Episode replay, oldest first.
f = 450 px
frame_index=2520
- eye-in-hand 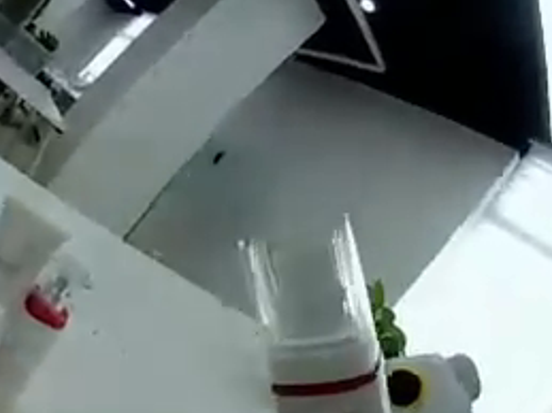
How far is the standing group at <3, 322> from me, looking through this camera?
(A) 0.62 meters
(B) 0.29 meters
(B)
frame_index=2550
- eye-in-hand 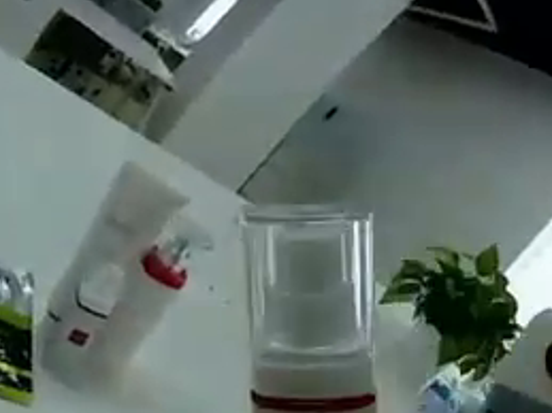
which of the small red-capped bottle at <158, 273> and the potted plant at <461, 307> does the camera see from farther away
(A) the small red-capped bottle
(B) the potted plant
(B)
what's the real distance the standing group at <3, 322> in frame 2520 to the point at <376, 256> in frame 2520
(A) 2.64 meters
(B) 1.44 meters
(A)
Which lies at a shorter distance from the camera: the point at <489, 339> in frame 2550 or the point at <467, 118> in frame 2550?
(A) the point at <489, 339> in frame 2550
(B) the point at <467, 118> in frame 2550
(A)
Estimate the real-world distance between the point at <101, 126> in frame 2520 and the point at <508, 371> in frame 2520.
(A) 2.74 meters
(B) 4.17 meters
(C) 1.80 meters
(A)
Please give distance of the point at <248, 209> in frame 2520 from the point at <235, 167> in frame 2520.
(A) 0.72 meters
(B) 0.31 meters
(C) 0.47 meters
(C)
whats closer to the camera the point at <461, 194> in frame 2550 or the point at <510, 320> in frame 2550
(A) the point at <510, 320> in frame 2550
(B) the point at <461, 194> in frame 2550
(A)
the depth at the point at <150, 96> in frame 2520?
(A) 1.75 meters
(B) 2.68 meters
(B)
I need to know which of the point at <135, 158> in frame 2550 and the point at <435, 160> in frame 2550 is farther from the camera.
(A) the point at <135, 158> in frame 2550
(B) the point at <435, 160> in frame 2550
(B)
